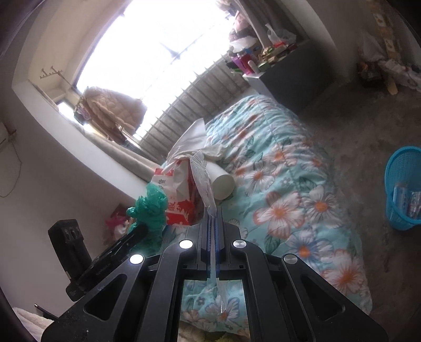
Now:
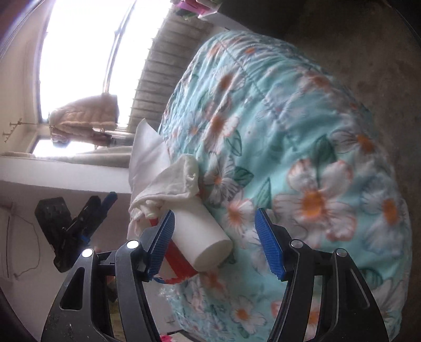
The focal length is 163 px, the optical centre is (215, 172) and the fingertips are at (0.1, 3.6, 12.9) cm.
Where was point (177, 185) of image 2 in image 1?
[212, 152]
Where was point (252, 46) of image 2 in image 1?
[272, 106]
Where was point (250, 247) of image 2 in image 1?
[246, 182]
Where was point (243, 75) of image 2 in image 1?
[262, 116]
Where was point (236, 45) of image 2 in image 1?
[264, 103]
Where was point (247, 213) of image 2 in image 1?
[248, 168]
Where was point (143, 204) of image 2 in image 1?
[189, 153]
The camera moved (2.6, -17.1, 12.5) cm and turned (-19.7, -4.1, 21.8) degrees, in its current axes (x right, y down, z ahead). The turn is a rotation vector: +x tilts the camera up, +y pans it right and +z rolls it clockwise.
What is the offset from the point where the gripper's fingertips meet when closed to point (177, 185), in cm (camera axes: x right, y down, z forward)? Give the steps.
Same point in image 1: (212, 152)
Lens distortion: small
With the camera's turn undone = (212, 152) rotated by (19.7, 4.1, -21.8) degrees = (204, 92)
Parallax in y = 92 - 185 = -93 px
Pixels from centre = 92 - 172 = -80 px
Depth = (focal length * move down - pixels from centre * move ahead) / parallax = (163 * (-17.1) - (-80) * 12.5) / (-93) = (-2787.3 - (-1000)) / (-93) = -1787.3 / (-93) = 19.2 cm
Right of the camera = (x - centre x) * depth / focal length = (177 - 215) * 19.2 / 163 = -4.5 cm
Down from the camera = (y - centre y) * depth / focal length = (185 - 172) * 19.2 / 163 = 1.5 cm
Offset = (right, down, depth) - fingertips = (-4.5, 1.5, 19.2) - (0.1, 3.6, 12.9) = (-4.6, -2.1, 6.3) cm
Between the fingers? no
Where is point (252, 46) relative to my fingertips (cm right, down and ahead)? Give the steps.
Same point in image 1: (272, 106)
Lens distortion: too large to triangulate
Depth by eye ~ 15.4 cm
Right of the camera ~ 4.7 cm
Down from the camera ~ -15.7 cm
Offset = (right, down, depth) - fingertips = (4.7, -15.7, 15.4) - (0.1, 3.6, 12.9) = (4.6, -19.3, 2.5) cm
Between the fingers? no
